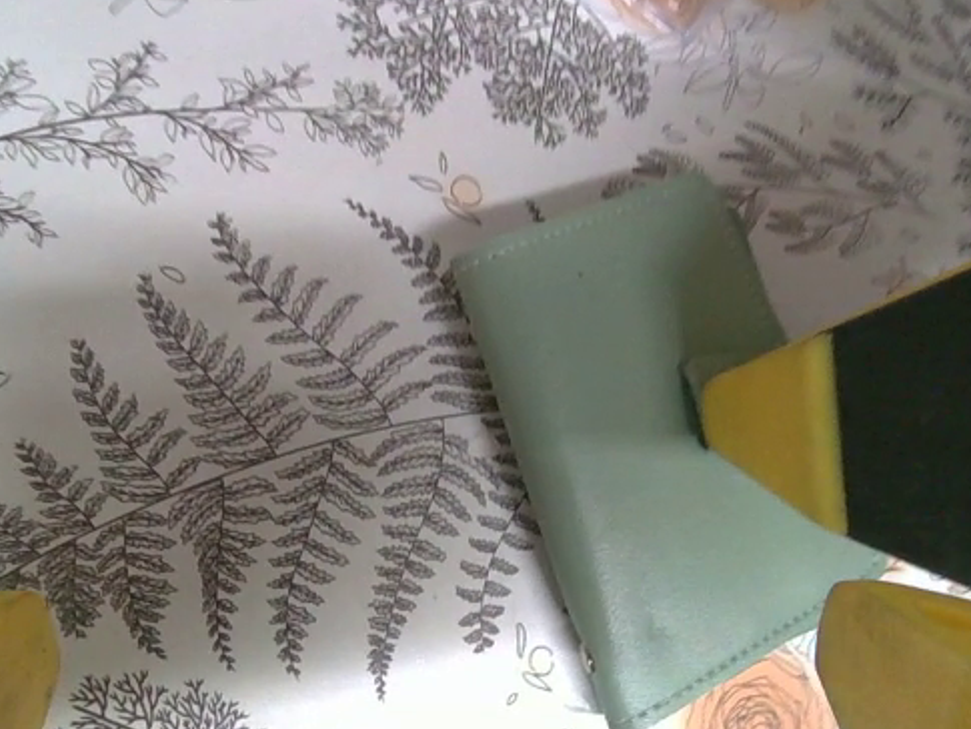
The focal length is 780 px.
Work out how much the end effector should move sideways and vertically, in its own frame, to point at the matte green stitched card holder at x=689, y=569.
right: 2.2 inches, down: 1.8 inches
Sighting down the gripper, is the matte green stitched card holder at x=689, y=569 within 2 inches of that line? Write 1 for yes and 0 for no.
0
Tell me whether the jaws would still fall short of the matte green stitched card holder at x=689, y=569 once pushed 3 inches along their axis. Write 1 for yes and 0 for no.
0
